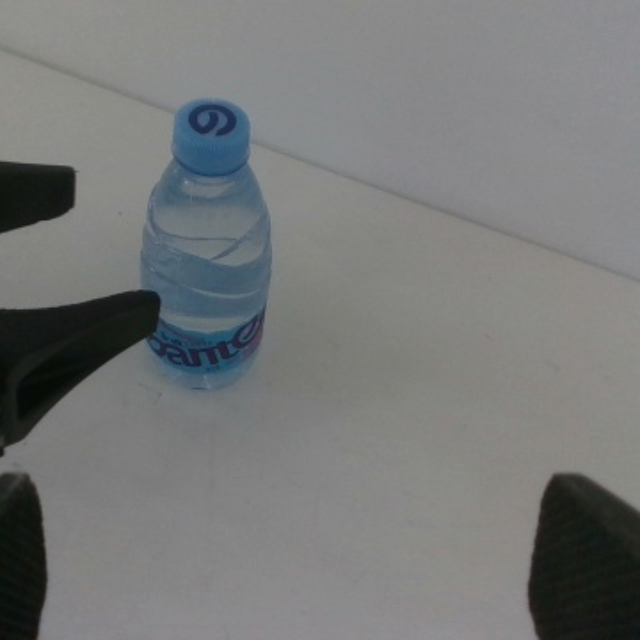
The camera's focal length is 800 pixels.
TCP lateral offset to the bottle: 2.3 centimetres to the left
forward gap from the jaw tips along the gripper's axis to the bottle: 25.1 centimetres
